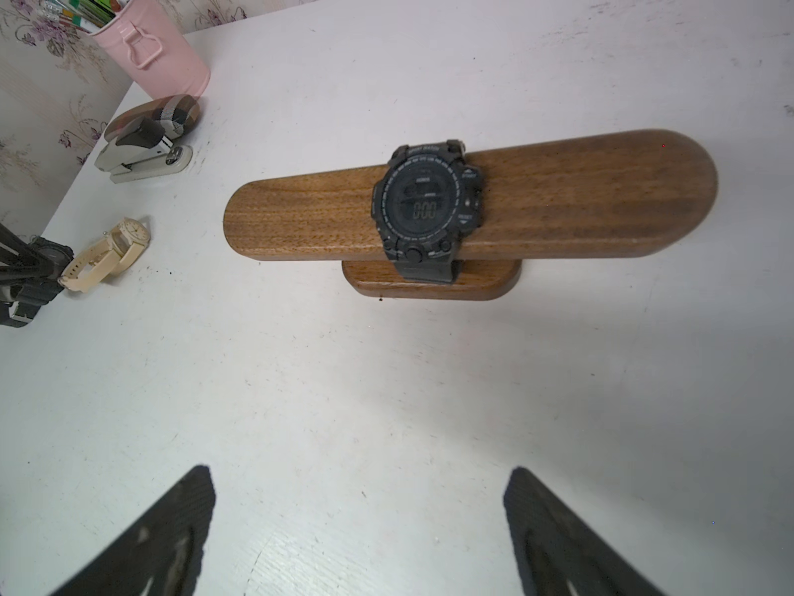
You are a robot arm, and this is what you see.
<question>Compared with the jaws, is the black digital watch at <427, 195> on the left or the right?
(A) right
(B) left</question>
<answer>(A)</answer>
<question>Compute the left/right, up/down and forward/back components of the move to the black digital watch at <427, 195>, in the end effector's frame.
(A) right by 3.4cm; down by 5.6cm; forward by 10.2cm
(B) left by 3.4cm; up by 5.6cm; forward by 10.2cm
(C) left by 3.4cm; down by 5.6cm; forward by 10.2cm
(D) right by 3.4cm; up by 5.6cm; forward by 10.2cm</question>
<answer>(D)</answer>
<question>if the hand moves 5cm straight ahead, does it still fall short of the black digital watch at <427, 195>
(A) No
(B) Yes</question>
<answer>(B)</answer>
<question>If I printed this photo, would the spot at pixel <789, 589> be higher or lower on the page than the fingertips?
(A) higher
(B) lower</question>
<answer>(B)</answer>
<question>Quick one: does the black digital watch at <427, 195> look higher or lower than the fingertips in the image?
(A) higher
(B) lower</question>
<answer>(A)</answer>
